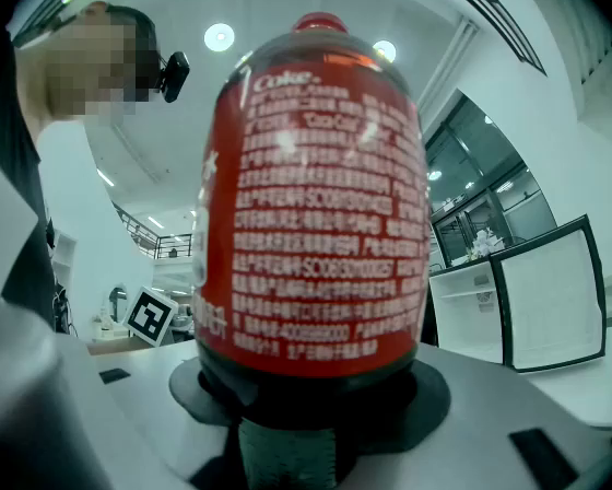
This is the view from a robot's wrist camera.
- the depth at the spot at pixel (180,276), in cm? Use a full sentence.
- Along the camera's viewing axis, the spot at pixel (180,276) is 521.7 cm out.
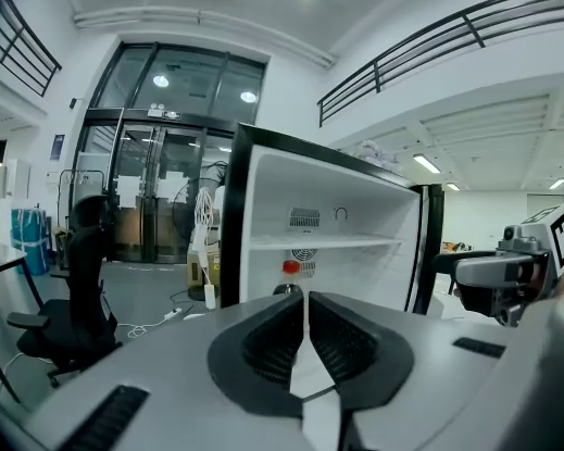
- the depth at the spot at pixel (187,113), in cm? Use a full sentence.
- Along the camera's viewing axis, the spot at pixel (187,113) is 250.8 cm out.
